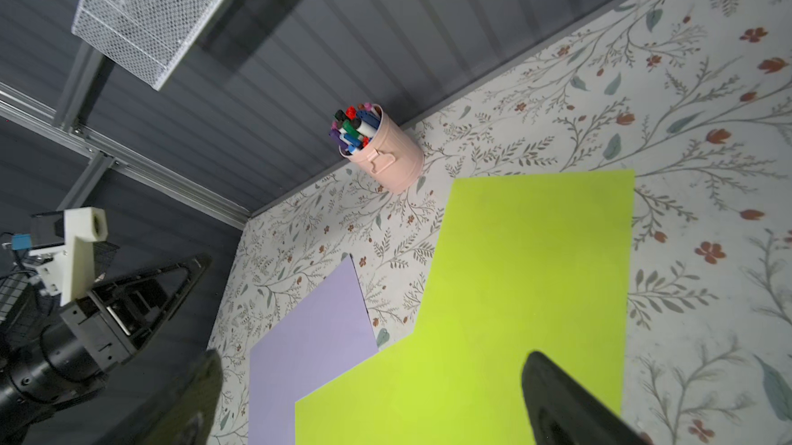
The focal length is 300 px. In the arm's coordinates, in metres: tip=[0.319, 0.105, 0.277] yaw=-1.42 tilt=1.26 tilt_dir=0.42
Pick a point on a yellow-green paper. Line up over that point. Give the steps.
Yellow-green paper: at (528, 281)
Where the gripper would land: (581, 431)
Error right in the image ≈ -0.004 m
Error up in the image ≈ 0.125 m
Image right, in the arm's axes = (cos(yaw), sin(yaw)) = (cos(-1.42), sin(-1.42)) = (0.150, -0.989)
Image up, in the arm's axes = (-sin(yaw), cos(yaw)) = (0.989, 0.150)
Move = error right · image right + error up · image up = -0.004 · (0.150, -0.989) + 0.125 · (0.989, 0.150) = (0.123, 0.023) m
New position = tip + move = (0.319, 0.105) + (0.123, 0.023) = (0.442, 0.128) m
Distance to move = √(0.123² + 0.023²) = 0.125 m
Lined up to begin with (within 0.02 m)? 0.125 ≥ 0.02, so no
